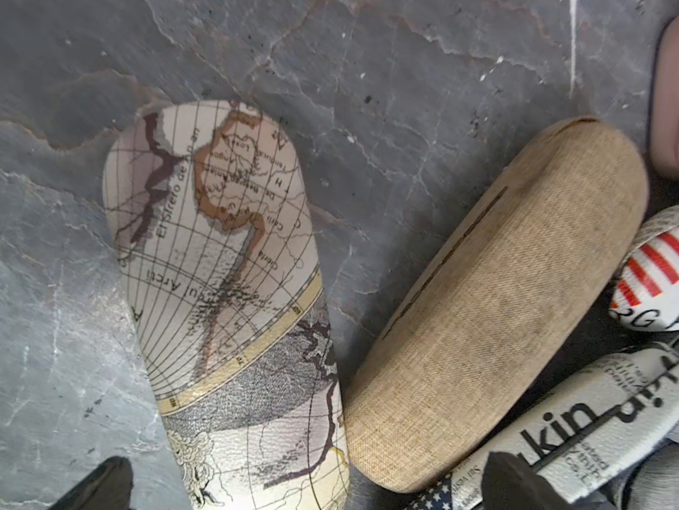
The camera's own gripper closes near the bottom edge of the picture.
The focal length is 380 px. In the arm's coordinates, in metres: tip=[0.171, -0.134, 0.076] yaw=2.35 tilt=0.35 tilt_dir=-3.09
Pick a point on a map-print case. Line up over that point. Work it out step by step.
Map-print case: pixel (228, 328)
Going straight down, the gripper lands at: (284, 403)
Offset right in the picture ≈ -0.017 m
Offset up in the picture ≈ 0.028 m
Picture right, in the arm's axes = (cos(yaw), sin(yaw)) = (cos(2.35), sin(2.35)) = (-0.703, 0.711)
Picture up, in the arm's axes = (-sin(yaw), cos(yaw)) = (-0.711, -0.703)
Move = offset right * picture right + offset up * picture up = -0.017 * (-0.703, 0.711) + 0.028 * (-0.711, -0.703) = (-0.008, -0.032) m
Target = tip + move = (0.171, -0.134) + (-0.008, -0.032) = (0.163, -0.166) m
Length of the move = sqrt((-0.008)^2 + (-0.032)^2) = 0.033 m
Lined up to begin with (within 0.02 m)? 0.033 >= 0.02, so no
